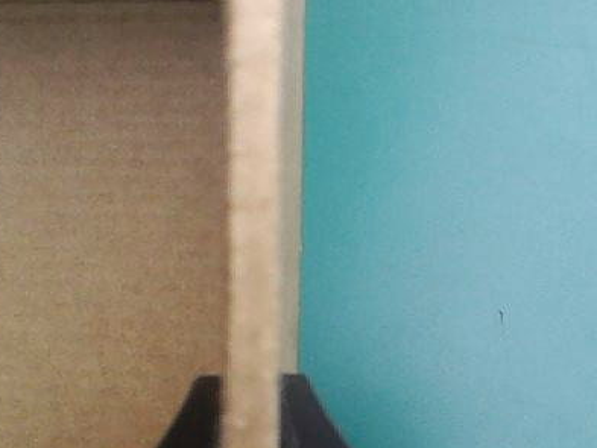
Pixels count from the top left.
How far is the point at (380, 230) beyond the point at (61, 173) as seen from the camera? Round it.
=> 10 inches
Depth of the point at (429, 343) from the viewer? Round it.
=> 15 inches
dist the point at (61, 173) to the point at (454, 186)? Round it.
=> 11 inches
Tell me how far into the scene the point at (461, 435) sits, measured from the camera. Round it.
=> 15 inches
